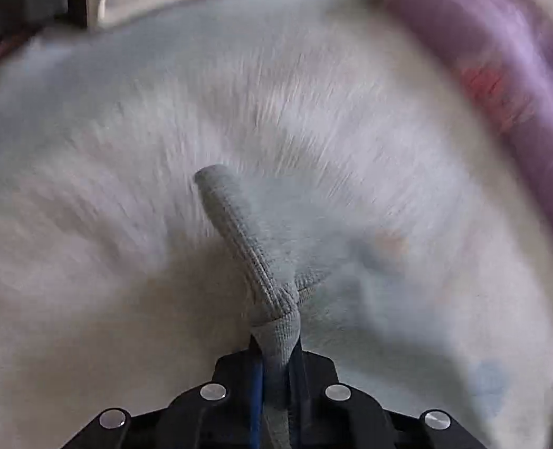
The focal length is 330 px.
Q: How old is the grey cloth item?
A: I can't tell its age from a photo.
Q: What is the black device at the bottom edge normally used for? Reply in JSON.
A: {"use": "gripping and holding objects"}
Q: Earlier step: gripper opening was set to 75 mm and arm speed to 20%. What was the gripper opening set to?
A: 75 mm
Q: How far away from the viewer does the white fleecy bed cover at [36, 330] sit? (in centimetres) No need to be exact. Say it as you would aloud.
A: Twelve centimetres
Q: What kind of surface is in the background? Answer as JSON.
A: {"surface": "soft, pale fabric cover"}
